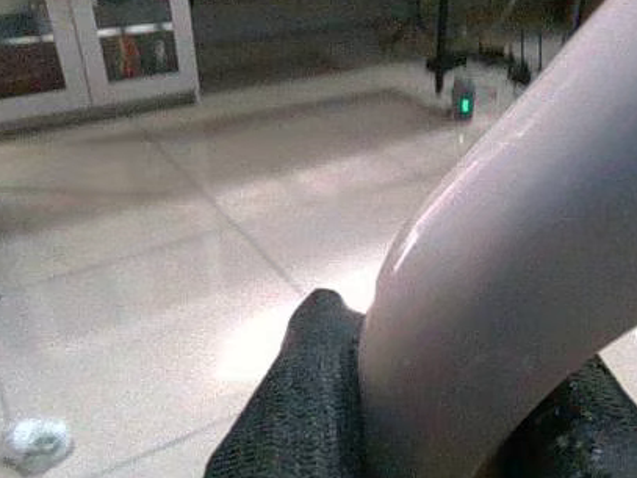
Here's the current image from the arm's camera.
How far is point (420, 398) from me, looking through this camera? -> 6.5 centimeters or so.
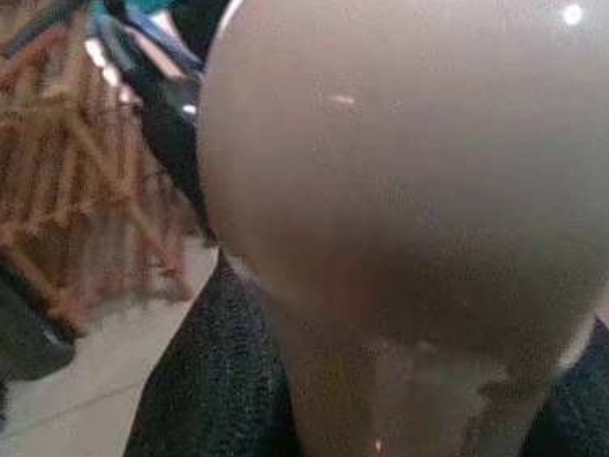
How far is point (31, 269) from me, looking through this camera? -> 105.9 centimeters or so.
